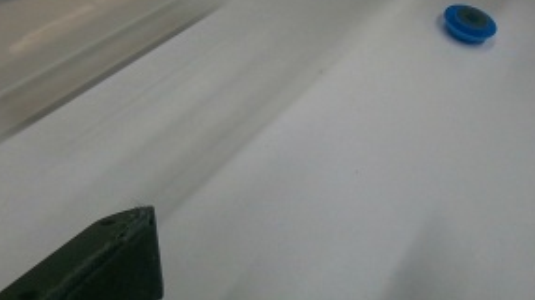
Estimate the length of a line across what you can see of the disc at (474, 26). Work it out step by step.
Physical span: about 2.9 cm
Opposite edges: (442, 16), (495, 33)
Span in the image = sqrt((495 - 442)^2 + (33 - 16)^2) = 56 px
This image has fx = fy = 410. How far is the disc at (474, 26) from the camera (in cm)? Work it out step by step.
Distance = focal length * physical span / span in the image = 410 * 2.9 / 56 = 21.2 cm
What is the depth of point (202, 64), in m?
0.177
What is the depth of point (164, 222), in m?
0.135
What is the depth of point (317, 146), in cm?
16.2
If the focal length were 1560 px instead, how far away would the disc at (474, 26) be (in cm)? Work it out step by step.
Distance = focal length * physical span / span in the image = 1560 * 2.9 / 56 = 80.8 cm
